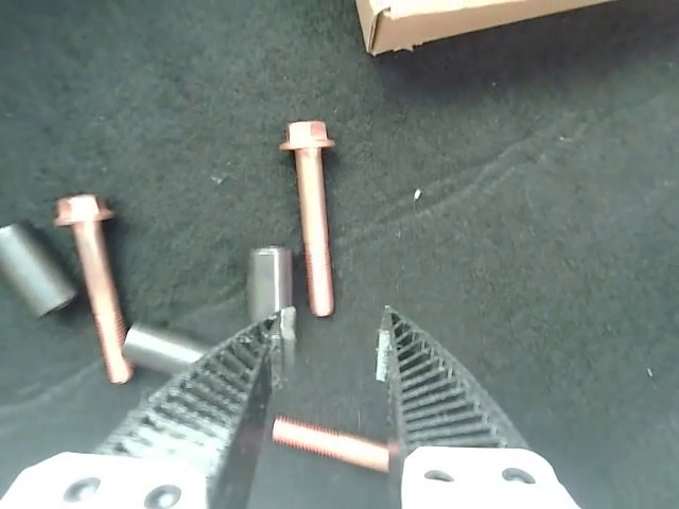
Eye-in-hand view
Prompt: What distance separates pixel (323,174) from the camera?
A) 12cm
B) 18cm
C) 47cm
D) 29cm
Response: B) 18cm

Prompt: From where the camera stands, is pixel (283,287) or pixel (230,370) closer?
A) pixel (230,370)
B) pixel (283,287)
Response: A) pixel (230,370)

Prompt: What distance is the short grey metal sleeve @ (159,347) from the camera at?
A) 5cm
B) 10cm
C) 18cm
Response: C) 18cm

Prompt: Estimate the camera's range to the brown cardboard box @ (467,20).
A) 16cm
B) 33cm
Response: A) 16cm

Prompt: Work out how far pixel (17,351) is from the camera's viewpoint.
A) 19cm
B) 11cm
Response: A) 19cm

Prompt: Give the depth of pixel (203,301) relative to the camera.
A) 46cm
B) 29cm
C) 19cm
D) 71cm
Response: C) 19cm

